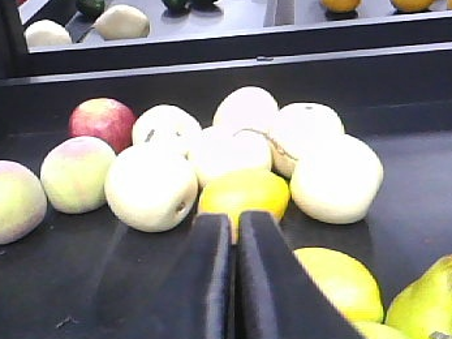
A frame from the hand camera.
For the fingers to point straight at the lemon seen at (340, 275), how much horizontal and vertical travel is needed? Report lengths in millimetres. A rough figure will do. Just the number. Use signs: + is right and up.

(+79, -201)

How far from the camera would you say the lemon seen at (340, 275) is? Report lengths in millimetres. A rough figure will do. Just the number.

443

